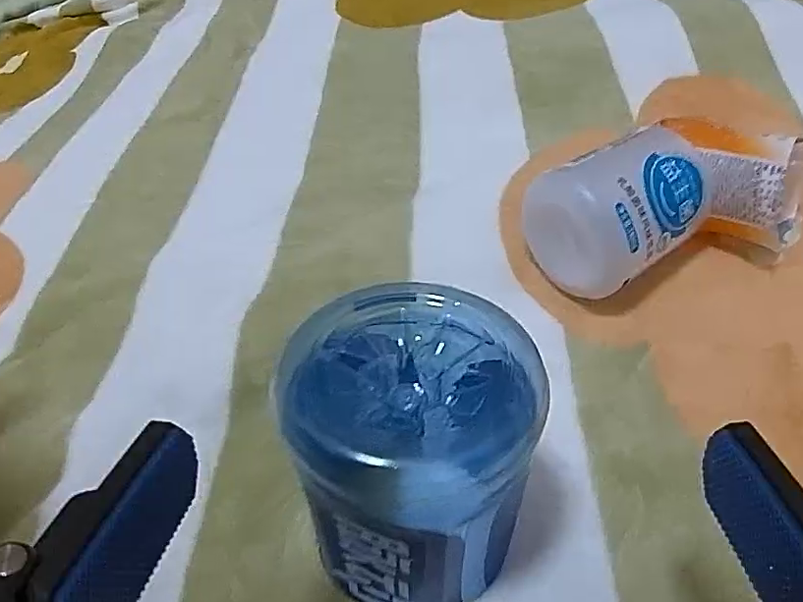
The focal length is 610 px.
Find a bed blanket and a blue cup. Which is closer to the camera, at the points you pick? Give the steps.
Bed blanket: pixel (207, 194), depth ≈ 31.6 cm
Blue cup: pixel (413, 447), depth ≈ 11.8 cm
Depths: 11.8 < 31.6
Closer: blue cup
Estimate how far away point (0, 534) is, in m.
0.159
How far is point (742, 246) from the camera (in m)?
0.237
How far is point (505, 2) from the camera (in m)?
0.426
